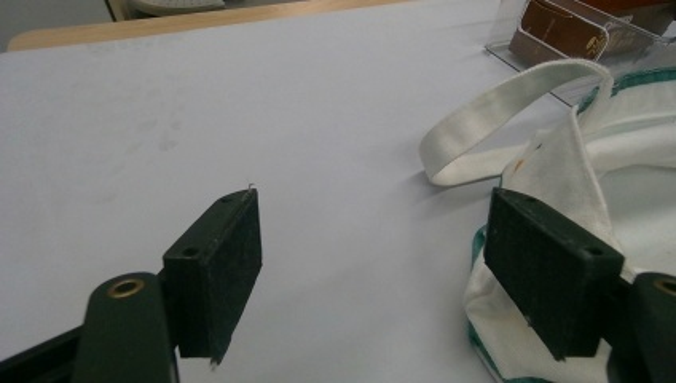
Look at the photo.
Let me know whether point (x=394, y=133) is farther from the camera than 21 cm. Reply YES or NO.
YES

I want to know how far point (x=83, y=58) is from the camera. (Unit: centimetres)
~32.0 cm

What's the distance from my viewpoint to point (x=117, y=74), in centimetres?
~30.4 cm

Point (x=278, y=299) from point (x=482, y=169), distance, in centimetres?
~16.5 cm

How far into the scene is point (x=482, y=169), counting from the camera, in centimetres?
~24.4 cm

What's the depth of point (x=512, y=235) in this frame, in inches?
~3.6 in

